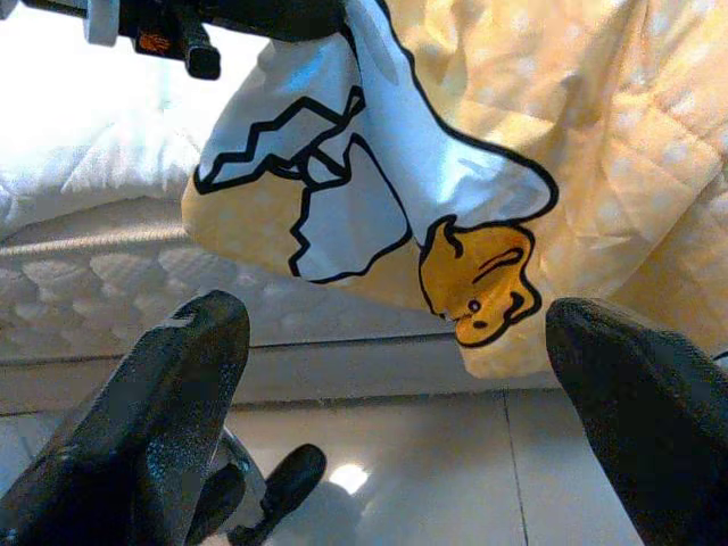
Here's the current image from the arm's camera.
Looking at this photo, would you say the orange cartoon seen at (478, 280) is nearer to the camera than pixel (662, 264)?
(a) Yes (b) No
(b) No
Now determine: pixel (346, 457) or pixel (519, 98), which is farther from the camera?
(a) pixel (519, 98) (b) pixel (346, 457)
(b) pixel (346, 457)
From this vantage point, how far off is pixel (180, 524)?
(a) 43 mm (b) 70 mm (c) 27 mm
(b) 70 mm
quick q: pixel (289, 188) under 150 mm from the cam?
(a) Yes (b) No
(b) No
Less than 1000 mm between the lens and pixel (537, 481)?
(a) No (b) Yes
(b) Yes
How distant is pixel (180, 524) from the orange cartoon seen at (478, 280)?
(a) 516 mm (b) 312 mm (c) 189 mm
(b) 312 mm
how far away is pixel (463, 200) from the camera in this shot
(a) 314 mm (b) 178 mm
(a) 314 mm
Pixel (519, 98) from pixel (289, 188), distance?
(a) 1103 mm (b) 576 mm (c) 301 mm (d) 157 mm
(d) 157 mm
